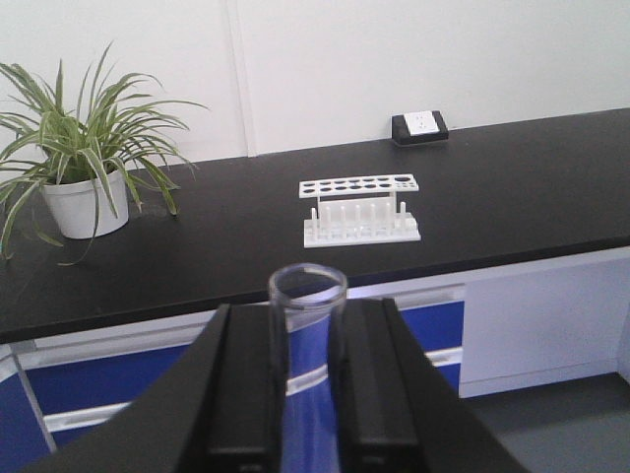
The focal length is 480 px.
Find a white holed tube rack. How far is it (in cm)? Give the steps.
Location: (350, 221)
Endpoints: (357, 176), (362, 243)
Apparent size = sqrt((362 - 357)**2 + (243 - 176)**2) = 67 px
Actual size ~ 13.0 cm
Distance = focal length * actual size / apparent size = 480 * 13.0 / 67 = 93.1 cm
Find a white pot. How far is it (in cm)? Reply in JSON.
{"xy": [71, 201], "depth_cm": 96.2}
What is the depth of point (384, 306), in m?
0.108
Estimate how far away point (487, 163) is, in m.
1.213
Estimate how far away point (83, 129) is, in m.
1.019
